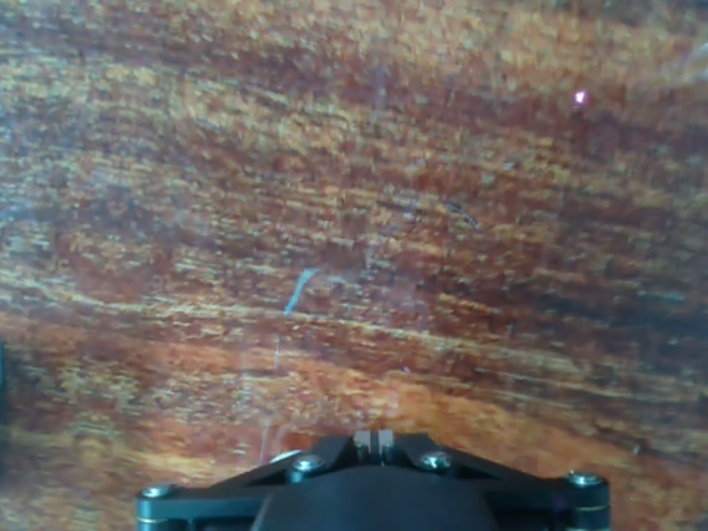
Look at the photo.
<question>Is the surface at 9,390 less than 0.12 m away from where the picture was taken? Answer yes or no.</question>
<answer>no</answer>
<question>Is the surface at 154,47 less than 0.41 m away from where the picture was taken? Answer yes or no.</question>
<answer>yes</answer>
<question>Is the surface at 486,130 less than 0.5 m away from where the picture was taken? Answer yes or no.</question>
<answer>yes</answer>
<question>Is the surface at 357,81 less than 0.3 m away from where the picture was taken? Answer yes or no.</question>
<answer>yes</answer>
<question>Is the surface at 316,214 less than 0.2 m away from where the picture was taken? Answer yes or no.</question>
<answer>no</answer>
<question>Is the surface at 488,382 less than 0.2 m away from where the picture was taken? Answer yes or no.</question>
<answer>no</answer>
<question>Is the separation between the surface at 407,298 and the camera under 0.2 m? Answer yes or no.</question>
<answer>no</answer>
